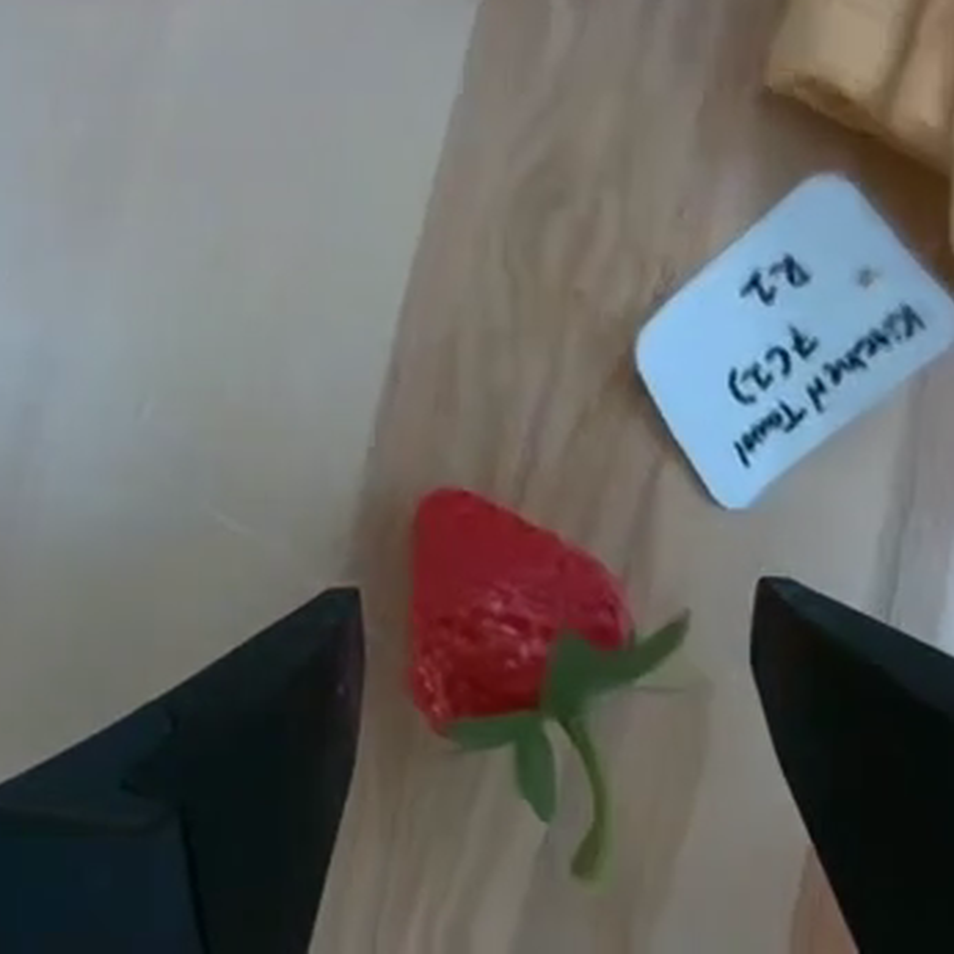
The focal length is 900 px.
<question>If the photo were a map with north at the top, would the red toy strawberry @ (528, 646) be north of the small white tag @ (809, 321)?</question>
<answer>no</answer>
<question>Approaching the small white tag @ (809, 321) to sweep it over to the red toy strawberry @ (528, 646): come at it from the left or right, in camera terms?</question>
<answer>right</answer>
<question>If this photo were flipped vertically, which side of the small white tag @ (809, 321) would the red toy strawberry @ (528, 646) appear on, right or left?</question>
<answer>left</answer>
